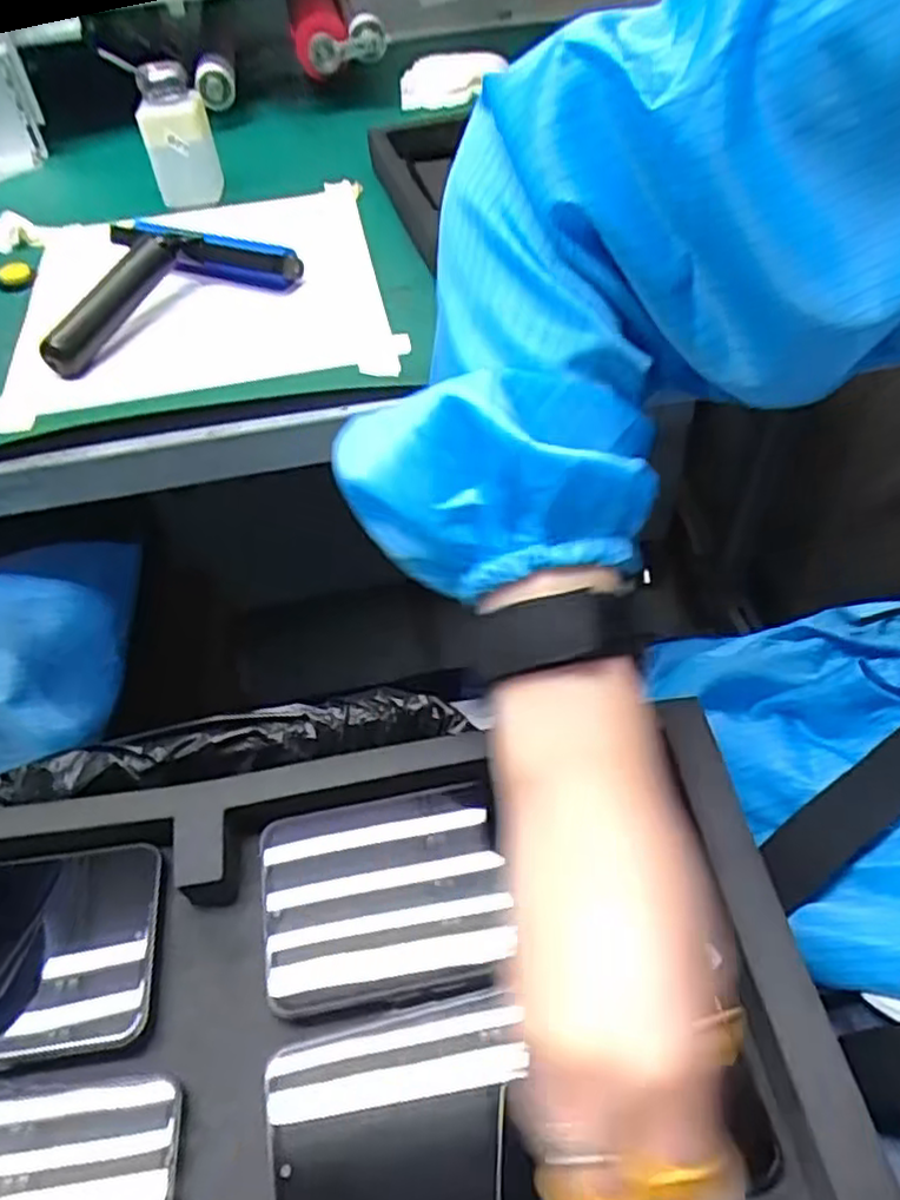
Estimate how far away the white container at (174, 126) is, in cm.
75.1
